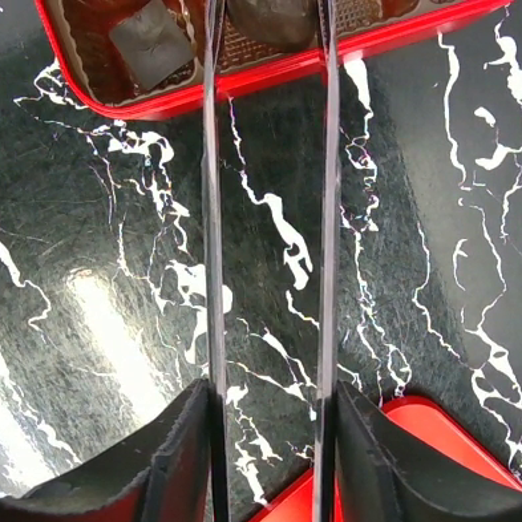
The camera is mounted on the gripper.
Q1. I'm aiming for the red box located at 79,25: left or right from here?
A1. left

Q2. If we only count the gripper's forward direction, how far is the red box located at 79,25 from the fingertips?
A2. around 13 centimetres

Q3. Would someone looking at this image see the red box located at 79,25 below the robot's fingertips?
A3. no

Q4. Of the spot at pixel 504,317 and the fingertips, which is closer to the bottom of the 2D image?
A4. the fingertips

